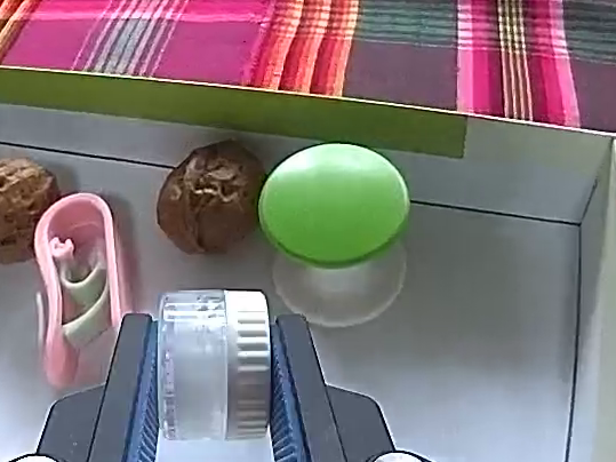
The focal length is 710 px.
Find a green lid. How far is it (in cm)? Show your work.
Position in the image: (334, 206)
Endpoints: (260, 205), (408, 205)
Span in the image = 408 - 260 = 148 px
Physical span ≈ 3.3 cm
Depth = focal length × physical span / span in the image = 710 × 3.3 / 148 = 15.8 cm
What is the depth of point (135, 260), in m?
0.190
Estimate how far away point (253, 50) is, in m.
0.239
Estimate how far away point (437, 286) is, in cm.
16.8
